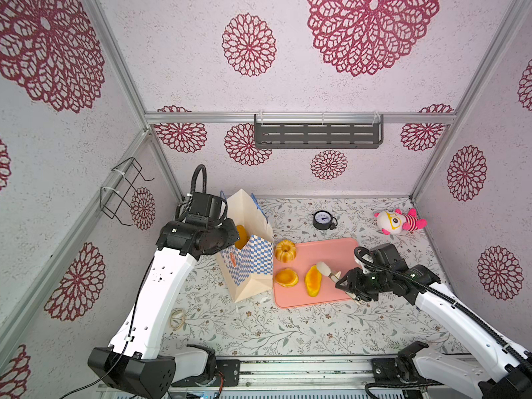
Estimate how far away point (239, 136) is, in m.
1.03
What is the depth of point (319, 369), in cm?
77.2
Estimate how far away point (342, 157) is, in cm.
111.9
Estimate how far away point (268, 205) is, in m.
1.21
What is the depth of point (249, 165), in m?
1.14
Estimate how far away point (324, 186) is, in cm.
125.2
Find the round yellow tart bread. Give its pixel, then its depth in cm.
(287, 277), 90.7 cm
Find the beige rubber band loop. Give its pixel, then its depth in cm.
(176, 309), 85.6 cm
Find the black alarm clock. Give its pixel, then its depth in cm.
(323, 220), 111.5 cm
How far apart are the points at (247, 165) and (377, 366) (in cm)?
92.5
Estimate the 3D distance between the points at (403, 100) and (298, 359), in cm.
98.2
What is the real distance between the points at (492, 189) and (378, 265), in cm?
52.8
